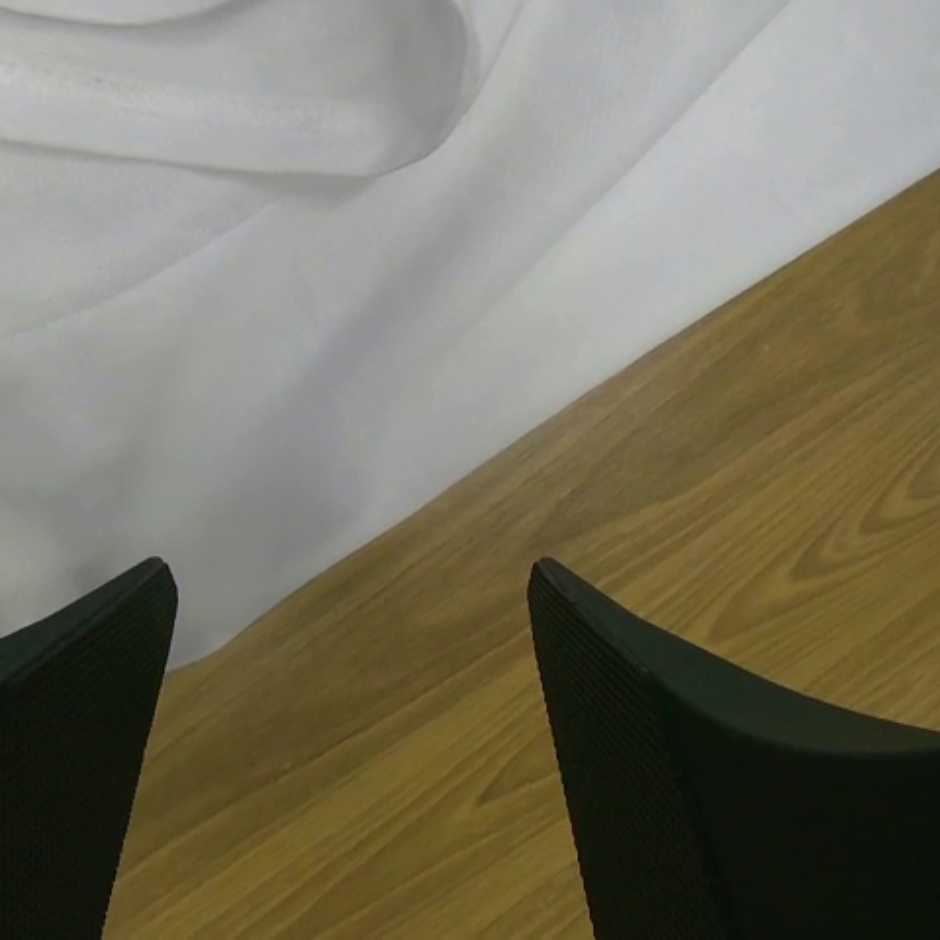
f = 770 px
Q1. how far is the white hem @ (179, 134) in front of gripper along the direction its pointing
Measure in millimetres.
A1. Around 85 mm.

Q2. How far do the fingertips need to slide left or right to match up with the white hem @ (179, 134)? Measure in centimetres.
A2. Left by 3.8 cm.

